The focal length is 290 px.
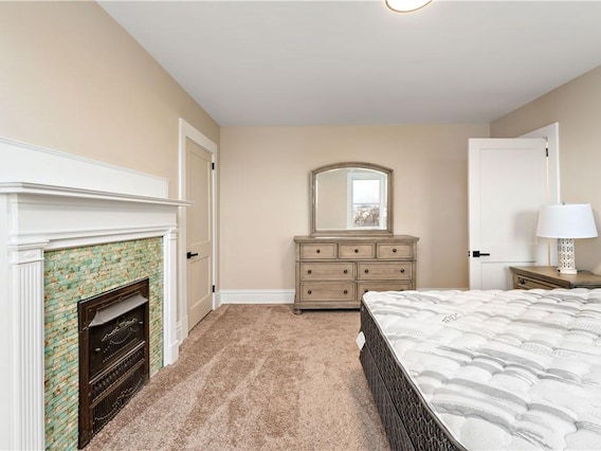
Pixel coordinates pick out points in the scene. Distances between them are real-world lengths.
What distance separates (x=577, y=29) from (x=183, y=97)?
10.5ft

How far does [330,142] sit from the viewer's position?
13.3 feet

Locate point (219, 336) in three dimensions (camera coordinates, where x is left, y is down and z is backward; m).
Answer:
(0.82, 1.12, -2.95)

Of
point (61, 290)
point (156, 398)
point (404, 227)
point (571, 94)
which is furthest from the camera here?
point (404, 227)

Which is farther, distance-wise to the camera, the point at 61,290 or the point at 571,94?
the point at 571,94

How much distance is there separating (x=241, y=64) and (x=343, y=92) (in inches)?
42.0

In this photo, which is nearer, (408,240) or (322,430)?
(322,430)

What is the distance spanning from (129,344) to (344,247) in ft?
7.95

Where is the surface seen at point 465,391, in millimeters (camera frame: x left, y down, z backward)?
(-511, 514, -892)

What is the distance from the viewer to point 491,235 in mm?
3152

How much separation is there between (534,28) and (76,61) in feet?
9.42

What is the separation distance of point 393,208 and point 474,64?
1.94 m

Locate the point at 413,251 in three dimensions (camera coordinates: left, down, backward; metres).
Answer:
(-1.39, 0.32, -3.56)

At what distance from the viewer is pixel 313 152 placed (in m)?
4.08

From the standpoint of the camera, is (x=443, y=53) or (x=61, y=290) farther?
(x=443, y=53)

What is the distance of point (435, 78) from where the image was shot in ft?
8.72

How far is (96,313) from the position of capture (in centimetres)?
164

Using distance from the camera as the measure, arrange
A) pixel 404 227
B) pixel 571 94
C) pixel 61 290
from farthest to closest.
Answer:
pixel 404 227, pixel 571 94, pixel 61 290

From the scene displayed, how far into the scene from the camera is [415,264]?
3.56m

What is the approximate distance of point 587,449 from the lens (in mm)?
650

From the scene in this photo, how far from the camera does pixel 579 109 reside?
263cm

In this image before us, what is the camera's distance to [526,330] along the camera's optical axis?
133 cm

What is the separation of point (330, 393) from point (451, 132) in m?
3.70
